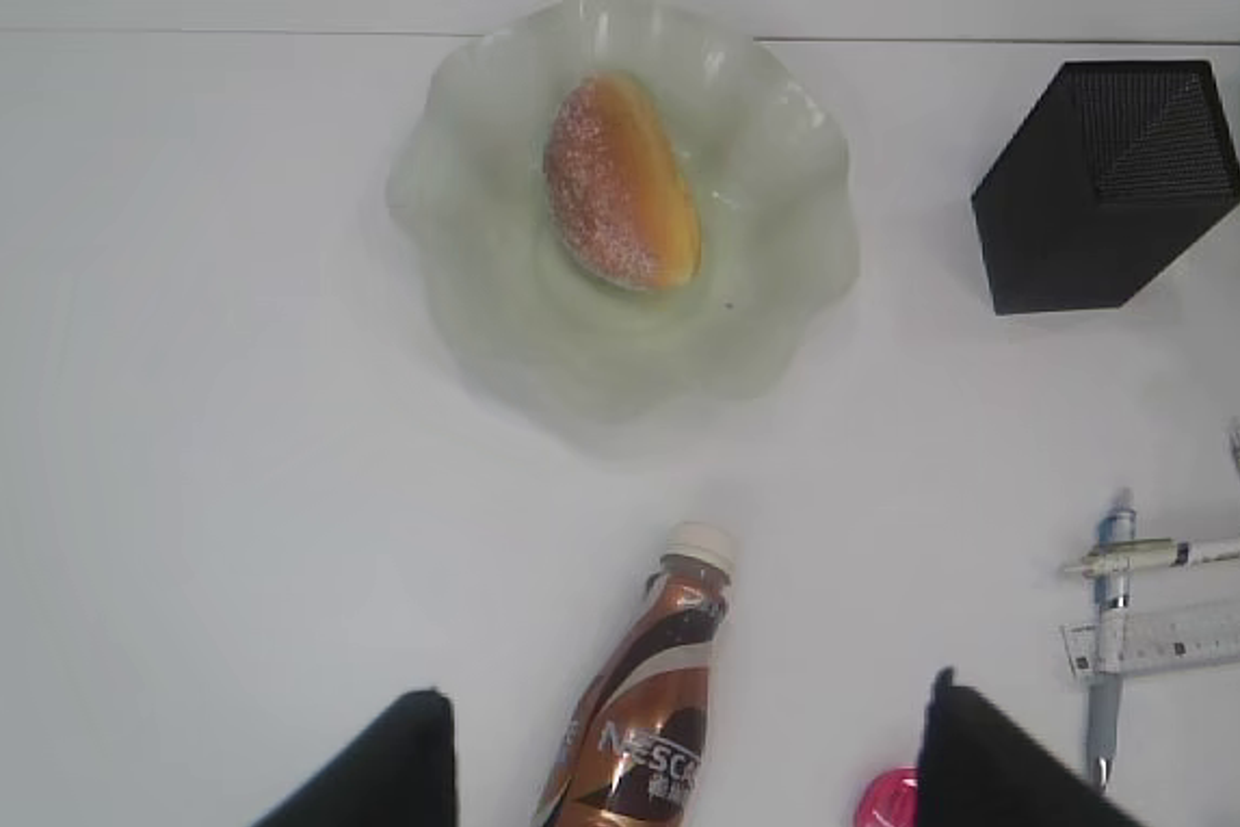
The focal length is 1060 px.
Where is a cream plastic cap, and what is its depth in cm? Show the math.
Location: (702, 542)
Opposite edges: (672, 533), (733, 557)
Size in the image = sqrt((733 - 672)^2 + (557 - 533)^2) = 66 px
True size ≈ 2.9 cm
Distance = focal length * true size / size in the image = 1060 * 2.9 / 66 = 46.6 cm
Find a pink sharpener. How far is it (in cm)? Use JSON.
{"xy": [886, 817], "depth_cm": 46.4}
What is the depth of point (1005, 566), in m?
0.52
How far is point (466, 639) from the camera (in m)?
0.48
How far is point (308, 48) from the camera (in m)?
0.56
